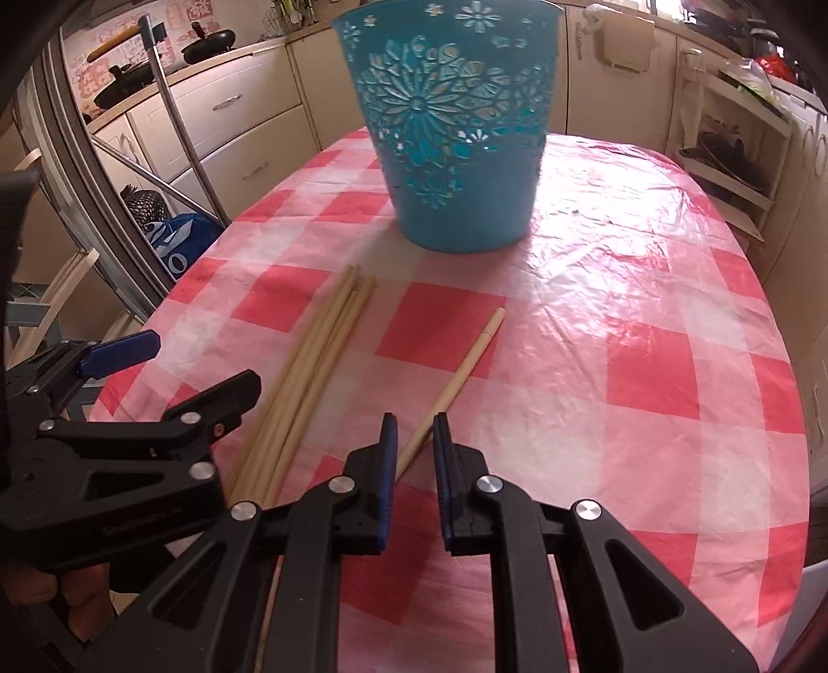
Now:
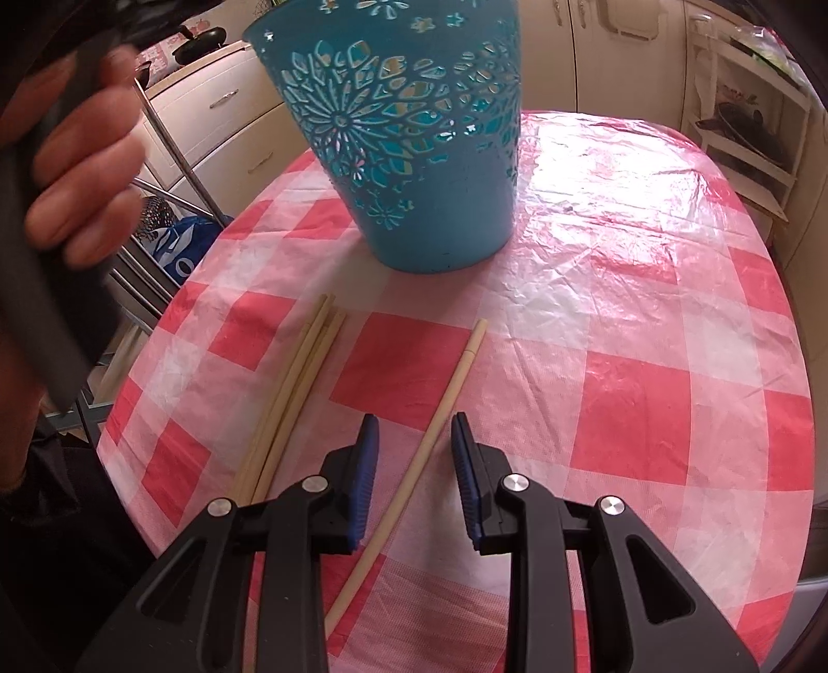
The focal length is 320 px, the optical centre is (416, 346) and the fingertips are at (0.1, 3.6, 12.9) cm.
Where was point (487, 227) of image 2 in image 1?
[517, 215]
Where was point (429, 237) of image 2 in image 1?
[469, 218]
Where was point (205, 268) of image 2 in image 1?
[222, 247]
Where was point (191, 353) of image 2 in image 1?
[211, 320]
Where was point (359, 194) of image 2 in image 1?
[414, 173]
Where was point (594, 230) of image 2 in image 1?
[598, 229]
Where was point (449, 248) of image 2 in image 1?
[486, 229]
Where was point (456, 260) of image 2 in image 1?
[488, 241]
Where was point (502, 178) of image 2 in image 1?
[532, 174]
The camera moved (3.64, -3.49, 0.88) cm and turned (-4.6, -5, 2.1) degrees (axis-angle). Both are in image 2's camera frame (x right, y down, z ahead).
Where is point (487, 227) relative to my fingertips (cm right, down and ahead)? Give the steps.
Same point in image 1: (517, 215)
Lens distortion: too large to triangulate
Depth ≈ 15.9 cm
Right of the camera ≈ 3.8 cm
Down from the camera ≈ -6.4 cm
From the fingertips = (right, down, depth) - fingertips = (3.8, -6.4, 15.9) - (0.1, 3.6, 12.9) = (3.7, -10.0, 3.0) cm
Would closing now pinch that exact spot? no
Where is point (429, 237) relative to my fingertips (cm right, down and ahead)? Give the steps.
Same point in image 1: (469, 218)
Lens distortion: small
Without the rotation = (469, 218) rotated by (4.6, 5, -2.1) degrees = (495, 182)
Disparity in x = 495 - 429 = 66 px
Pixels from centre = 495 - 416 = 79 px
Depth = (focal length × move right - pixels from centre × move ahead) / disparity = (320 × 3.64 - 79 × 0.88) / 66 = (1164.8 - 69.52) / 66 = 1095.28 / 66 = 16.6 cm
Right of the camera ≈ 0.7 cm
Down from the camera ≈ -5.9 cm
From the fingertips = (right, down, depth) - fingertips = (0.7, -5.9, 16.6) - (0.1, 3.6, 12.9) = (0.6, -9.5, 3.7) cm
Would closing now pinch that exact spot? no
